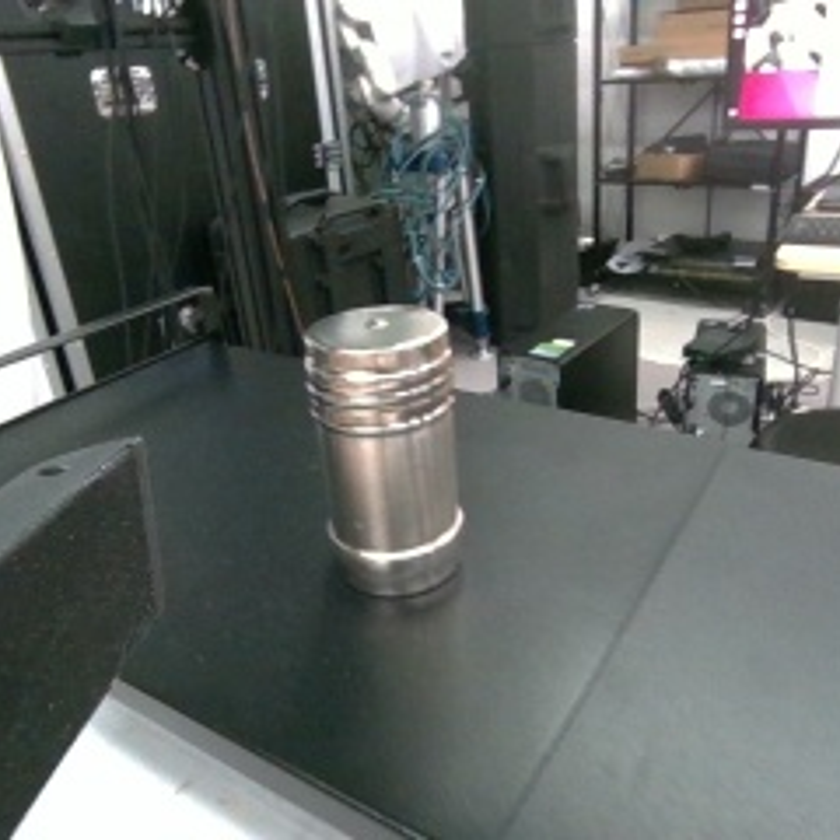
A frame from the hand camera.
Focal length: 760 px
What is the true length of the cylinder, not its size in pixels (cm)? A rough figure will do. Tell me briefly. Estimated 9 centimetres.
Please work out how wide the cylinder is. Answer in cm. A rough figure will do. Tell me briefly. Looks like 4 centimetres.
